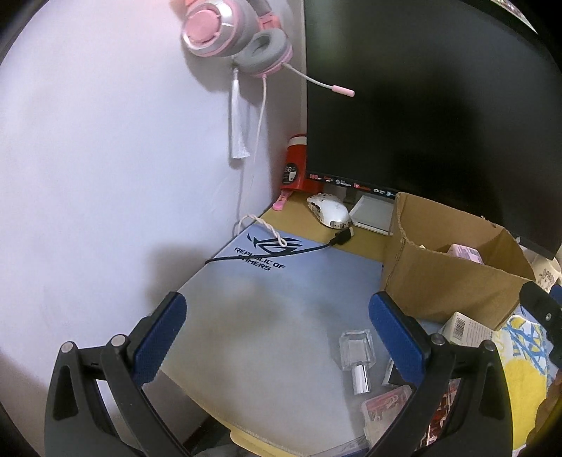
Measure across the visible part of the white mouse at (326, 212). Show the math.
Real size ≈ 6.0 cm
Edges: (318, 220), (341, 200)
Size in the image = √((341 - 318)² + (220 - 200)²) = 30 px
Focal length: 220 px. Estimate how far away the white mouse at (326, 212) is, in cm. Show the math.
Depth = focal length · real size / size in the image = 220 · 6.0 / 30 = 44.0 cm
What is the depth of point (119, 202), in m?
0.20
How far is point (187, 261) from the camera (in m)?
0.33
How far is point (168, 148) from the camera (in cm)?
24.7
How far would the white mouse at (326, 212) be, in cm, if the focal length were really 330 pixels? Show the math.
Depth = focal length · real size / size in the image = 330 · 6.0 / 30 = 66.0 cm
